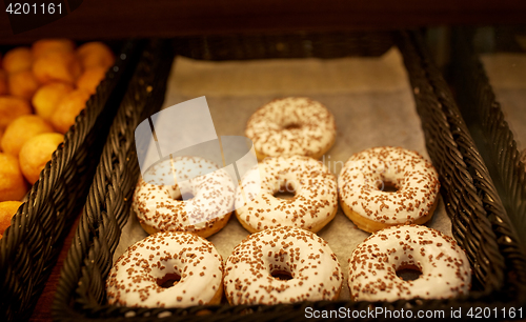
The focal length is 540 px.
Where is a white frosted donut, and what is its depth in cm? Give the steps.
Location: (409, 255)
Edges: (349, 267), (468, 263)
Span in the image = sqrt((468 - 349)**2 + (267 - 263)**2) = 119 px
Physical span ~ 8.8 cm
Depth = focal length * physical span / span in the image = 540 * 8.8 / 119 = 39.9 cm
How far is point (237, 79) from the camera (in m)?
0.615
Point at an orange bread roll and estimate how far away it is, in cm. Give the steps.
Location: (38, 154)
Edges: (24, 176), (53, 133)
Span in the image = sqrt((53 - 24)**2 + (176 - 133)**2) = 52 px
Physical span ~ 4.3 cm
Depth = focal length * physical span / span in the image = 540 * 4.3 / 52 = 44.7 cm
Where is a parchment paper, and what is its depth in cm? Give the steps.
Location: (328, 83)
Edges: (164, 105), (420, 124)
Span in the image = sqrt((420 - 164)**2 + (124 - 105)**2) = 257 px
Physical span ~ 28.4 cm
Depth = focal length * physical span / span in the image = 540 * 28.4 / 257 = 59.7 cm
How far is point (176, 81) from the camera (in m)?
0.607
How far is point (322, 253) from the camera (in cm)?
41.2
